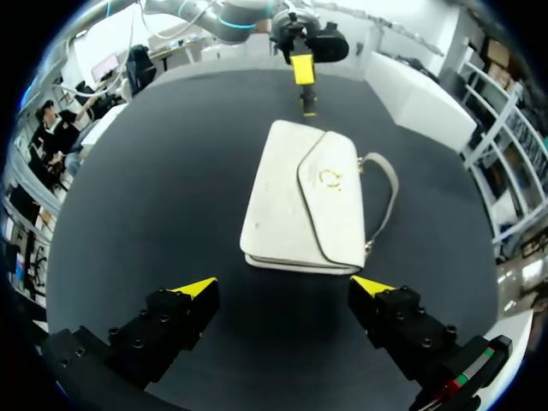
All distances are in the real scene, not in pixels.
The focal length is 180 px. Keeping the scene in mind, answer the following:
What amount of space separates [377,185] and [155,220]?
0.367m

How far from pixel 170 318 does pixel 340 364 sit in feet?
0.690

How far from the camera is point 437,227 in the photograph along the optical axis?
252 millimetres

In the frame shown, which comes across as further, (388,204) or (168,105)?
(168,105)

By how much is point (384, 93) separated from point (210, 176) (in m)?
0.574

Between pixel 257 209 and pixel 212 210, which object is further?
pixel 212 210

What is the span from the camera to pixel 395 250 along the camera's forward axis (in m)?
0.230

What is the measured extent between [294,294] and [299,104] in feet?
1.337

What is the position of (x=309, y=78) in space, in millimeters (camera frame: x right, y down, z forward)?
(32, -162, 173)

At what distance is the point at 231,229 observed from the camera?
0.765 feet

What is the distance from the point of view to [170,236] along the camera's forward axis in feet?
0.726

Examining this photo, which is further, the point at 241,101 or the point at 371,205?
the point at 241,101

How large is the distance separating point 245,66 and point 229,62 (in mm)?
77

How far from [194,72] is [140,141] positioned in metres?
0.452

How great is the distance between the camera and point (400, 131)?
14.81 inches

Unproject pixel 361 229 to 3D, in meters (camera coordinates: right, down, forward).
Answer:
(0.086, 0.017, 0.185)

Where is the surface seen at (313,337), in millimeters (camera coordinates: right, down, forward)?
(36, 146, 176)

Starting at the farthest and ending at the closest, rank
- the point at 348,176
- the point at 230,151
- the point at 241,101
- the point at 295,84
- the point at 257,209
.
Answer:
1. the point at 295,84
2. the point at 241,101
3. the point at 230,151
4. the point at 348,176
5. the point at 257,209

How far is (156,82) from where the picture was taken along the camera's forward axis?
1.726ft

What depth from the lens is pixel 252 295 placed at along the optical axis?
0.646 ft

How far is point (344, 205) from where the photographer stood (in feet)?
0.632

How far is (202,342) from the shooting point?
0.163 m

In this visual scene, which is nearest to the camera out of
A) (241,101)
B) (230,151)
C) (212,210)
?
(212,210)
